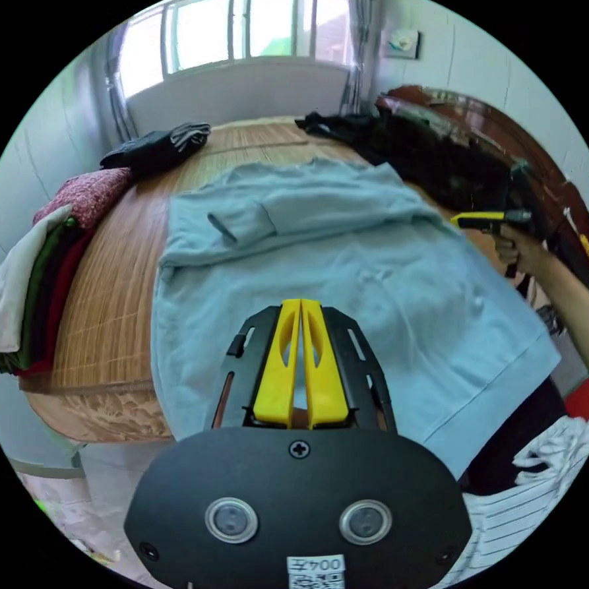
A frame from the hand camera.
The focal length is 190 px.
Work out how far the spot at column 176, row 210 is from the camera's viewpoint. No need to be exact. I'd say 42 cm.
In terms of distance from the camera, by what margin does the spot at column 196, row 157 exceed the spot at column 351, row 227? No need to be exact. 33 cm behind.
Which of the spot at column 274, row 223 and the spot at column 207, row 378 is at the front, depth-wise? The spot at column 207, row 378, I think.
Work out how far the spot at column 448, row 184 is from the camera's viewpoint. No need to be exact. I'd estimate 55 cm.
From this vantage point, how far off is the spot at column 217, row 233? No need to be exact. Close to 38 cm.
